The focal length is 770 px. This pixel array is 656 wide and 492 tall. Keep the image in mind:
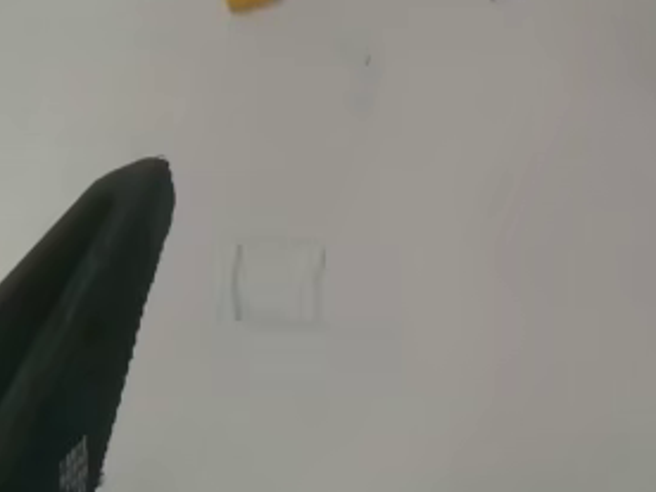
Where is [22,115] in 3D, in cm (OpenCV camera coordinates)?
(-18.2, -7.9, 47.9)

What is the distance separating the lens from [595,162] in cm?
44.6

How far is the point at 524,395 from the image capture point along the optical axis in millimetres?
415

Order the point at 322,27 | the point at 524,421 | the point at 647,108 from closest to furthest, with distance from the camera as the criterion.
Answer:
the point at 524,421 < the point at 647,108 < the point at 322,27

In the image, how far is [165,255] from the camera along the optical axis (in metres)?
0.450

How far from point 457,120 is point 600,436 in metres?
0.198

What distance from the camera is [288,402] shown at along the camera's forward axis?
424 millimetres

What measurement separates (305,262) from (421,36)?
160mm

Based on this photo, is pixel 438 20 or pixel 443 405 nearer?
pixel 443 405

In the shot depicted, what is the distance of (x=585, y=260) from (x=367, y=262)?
12.5 centimetres

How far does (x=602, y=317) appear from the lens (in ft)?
1.386

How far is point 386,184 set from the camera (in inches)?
17.79

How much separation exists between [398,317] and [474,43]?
7.00 inches

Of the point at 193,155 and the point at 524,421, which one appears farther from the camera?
the point at 193,155

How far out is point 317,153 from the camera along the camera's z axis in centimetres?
46.0

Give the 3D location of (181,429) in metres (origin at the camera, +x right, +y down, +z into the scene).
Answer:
(-0.077, 0.098, 0.425)

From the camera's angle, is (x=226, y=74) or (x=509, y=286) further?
(x=226, y=74)

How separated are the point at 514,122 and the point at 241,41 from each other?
0.577 ft

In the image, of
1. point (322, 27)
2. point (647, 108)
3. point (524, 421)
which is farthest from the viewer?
point (322, 27)

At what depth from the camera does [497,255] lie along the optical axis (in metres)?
0.436

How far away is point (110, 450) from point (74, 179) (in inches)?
6.18

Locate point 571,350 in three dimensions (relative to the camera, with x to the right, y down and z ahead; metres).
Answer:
(0.136, 0.058, 0.419)

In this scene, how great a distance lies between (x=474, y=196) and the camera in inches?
17.57
